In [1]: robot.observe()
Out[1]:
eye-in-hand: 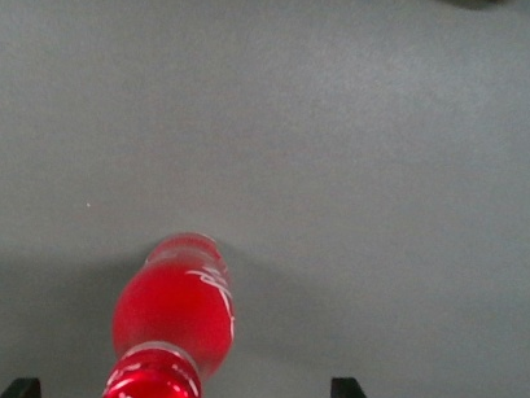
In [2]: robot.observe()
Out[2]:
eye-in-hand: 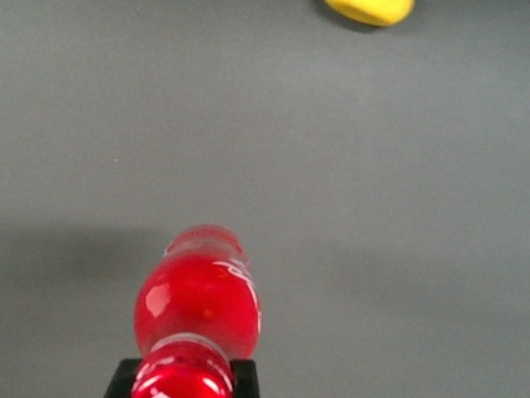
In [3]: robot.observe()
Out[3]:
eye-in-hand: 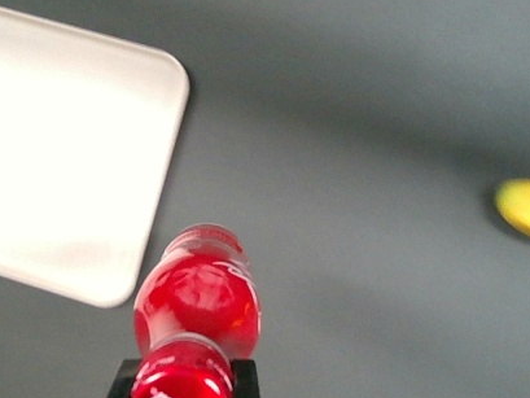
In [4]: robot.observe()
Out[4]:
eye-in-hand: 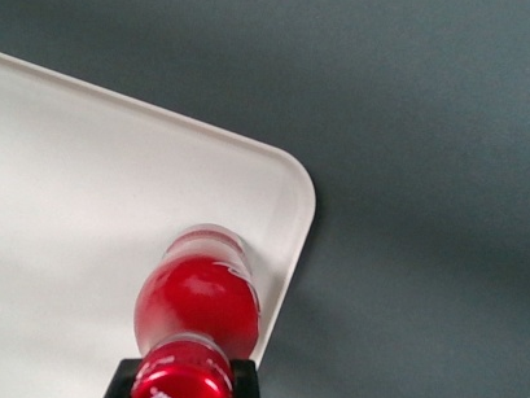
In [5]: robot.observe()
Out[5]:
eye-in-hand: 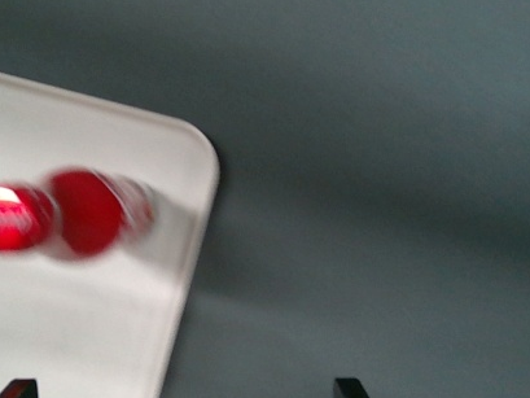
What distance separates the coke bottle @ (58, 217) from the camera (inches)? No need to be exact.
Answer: 8
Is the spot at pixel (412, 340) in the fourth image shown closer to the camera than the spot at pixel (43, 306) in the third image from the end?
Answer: Yes.
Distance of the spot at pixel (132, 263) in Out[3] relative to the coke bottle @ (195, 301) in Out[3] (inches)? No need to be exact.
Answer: 14
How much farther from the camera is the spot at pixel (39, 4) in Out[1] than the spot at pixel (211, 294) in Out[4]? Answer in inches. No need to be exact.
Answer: 5
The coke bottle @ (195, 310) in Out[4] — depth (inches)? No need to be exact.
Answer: 7
